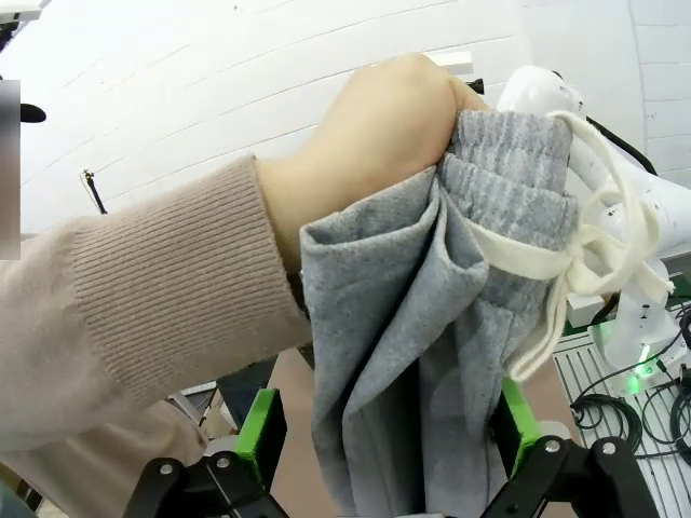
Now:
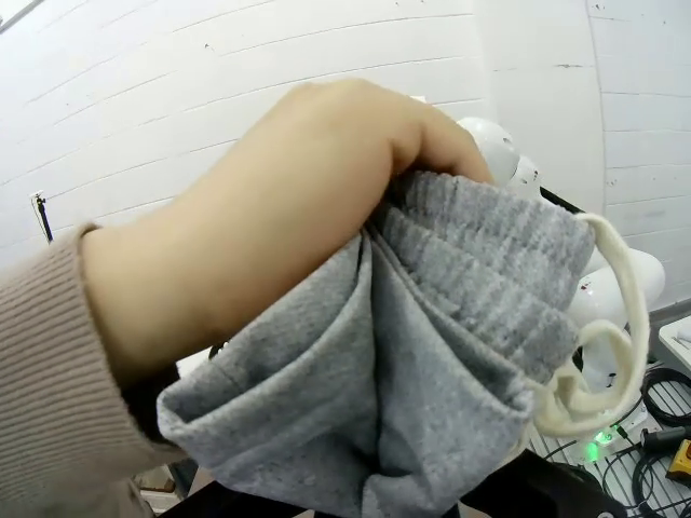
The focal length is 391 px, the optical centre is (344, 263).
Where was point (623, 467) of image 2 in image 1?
[662, 402]
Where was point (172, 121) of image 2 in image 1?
[210, 83]
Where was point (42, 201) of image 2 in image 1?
[90, 175]
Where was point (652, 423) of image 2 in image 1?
[690, 358]
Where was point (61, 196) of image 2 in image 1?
[108, 168]
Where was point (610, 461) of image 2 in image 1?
[650, 395]
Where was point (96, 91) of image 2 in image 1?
[131, 64]
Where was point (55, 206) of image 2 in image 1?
[103, 179]
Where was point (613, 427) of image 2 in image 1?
[653, 360]
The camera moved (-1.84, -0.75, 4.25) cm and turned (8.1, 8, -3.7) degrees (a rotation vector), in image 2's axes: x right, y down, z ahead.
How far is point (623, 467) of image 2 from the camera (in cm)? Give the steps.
Match in image 1: (662, 402)
Lens distortion: too large to triangulate
Depth by eye ~ 58.5 cm
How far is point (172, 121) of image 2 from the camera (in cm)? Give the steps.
Match in image 1: (210, 83)
Lens distortion: too large to triangulate
Depth by eye ~ 165.2 cm
